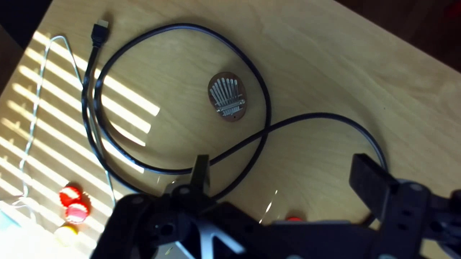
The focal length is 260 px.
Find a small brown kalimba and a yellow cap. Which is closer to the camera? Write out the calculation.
Small brown kalimba: at (227, 96), depth ≈ 36.2 cm
Yellow cap: at (66, 234), depth ≈ 40.0 cm
Comparison: 36.2 < 40.0
Answer: small brown kalimba
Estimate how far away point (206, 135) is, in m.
0.38
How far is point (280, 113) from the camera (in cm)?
37.3
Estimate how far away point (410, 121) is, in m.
0.36
